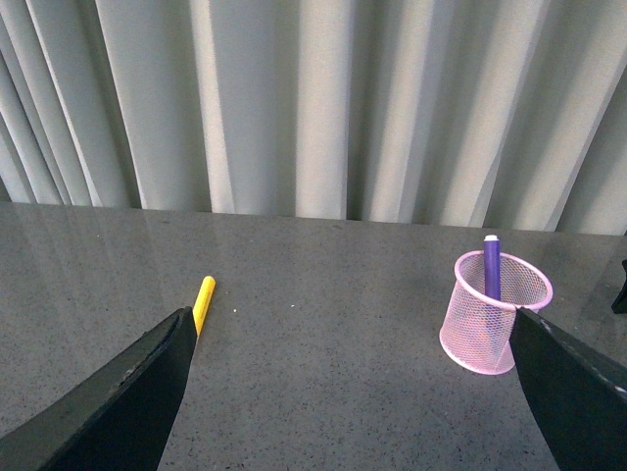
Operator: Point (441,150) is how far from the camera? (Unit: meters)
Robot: Around 0.639 m.
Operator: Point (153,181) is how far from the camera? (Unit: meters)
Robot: Around 0.636 m.
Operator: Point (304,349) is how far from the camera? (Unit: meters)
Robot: Around 0.416 m.
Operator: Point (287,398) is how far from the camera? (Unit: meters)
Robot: Around 0.363 m.
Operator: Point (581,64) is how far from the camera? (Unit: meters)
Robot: Around 0.537 m.
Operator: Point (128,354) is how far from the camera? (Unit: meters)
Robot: Around 0.078 m.
